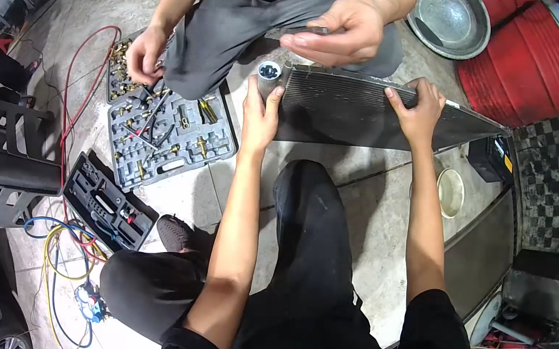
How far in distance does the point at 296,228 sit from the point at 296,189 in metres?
0.089

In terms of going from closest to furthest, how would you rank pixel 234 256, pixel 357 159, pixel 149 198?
1. pixel 234 256
2. pixel 149 198
3. pixel 357 159

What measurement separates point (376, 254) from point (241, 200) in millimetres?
654

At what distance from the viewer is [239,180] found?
36.9 centimetres

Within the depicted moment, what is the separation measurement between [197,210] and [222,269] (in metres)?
0.418

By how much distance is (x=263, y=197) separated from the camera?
2.410 feet

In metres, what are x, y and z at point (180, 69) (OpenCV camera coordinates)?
(-0.212, -0.232, 0.417)

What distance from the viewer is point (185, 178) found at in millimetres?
706

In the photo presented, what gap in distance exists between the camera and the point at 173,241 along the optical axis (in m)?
0.620

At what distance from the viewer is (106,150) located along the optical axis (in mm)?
678

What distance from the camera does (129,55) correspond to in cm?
28.7

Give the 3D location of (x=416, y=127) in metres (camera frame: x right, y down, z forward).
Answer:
(0.239, -0.084, 0.334)

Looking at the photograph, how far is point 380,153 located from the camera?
803 mm

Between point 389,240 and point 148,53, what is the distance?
0.936 meters

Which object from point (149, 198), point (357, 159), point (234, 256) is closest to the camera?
point (234, 256)

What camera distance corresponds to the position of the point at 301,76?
0.324m

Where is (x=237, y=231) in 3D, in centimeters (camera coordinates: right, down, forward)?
(-6.7, 9.1, 35.0)

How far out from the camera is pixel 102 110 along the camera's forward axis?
2.272 feet

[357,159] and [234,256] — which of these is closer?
[234,256]

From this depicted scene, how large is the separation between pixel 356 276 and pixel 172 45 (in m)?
0.938

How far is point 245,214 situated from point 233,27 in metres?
0.409

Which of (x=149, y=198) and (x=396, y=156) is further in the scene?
(x=396, y=156)
